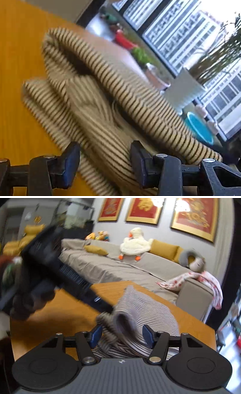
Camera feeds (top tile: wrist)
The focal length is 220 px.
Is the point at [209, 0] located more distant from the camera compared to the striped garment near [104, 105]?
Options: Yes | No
Yes

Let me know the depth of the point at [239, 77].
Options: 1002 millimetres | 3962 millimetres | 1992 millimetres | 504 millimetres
1992 millimetres

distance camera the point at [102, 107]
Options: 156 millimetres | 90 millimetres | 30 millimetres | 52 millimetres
156 millimetres

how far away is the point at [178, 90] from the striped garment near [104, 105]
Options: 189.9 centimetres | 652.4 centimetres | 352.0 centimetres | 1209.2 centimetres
189.9 centimetres

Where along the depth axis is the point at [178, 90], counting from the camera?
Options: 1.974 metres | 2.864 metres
1.974 metres

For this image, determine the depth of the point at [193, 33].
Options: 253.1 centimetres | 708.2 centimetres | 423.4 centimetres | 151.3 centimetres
253.1 centimetres

